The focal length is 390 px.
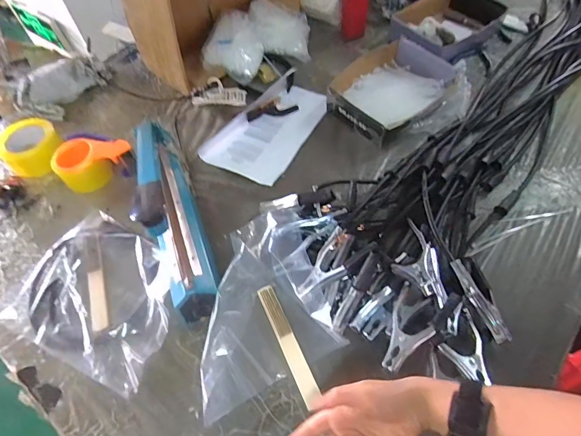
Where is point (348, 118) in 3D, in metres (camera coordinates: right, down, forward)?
(0.124, -0.213, 0.834)

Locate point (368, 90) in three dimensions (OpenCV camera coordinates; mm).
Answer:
(173, -283, 868)

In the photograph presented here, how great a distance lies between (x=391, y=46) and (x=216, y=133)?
18.11 inches

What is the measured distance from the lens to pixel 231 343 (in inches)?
23.98

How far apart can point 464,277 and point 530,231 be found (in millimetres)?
200

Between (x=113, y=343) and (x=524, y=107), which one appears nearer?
(x=113, y=343)

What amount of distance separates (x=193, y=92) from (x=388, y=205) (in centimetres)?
50.7

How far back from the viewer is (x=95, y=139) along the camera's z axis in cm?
79.0

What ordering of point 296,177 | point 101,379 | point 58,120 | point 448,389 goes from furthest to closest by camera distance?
point 58,120
point 296,177
point 101,379
point 448,389

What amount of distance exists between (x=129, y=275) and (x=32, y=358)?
0.628 feet

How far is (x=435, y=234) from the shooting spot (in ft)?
2.077

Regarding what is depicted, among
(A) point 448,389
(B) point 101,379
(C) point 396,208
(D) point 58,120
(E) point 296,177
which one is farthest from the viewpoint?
(D) point 58,120

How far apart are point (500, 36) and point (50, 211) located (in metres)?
1.130

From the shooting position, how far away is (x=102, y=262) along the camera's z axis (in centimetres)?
69.9

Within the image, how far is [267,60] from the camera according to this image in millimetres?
979

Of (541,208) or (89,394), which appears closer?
(89,394)

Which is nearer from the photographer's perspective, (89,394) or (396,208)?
(89,394)

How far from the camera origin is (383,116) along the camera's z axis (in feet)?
2.646

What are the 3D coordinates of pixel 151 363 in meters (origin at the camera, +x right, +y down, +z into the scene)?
(-0.213, 0.223, 0.597)

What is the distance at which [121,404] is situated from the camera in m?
0.578

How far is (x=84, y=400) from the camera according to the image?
1.919ft

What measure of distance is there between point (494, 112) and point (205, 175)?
629mm

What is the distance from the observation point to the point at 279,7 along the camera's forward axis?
105.9 cm
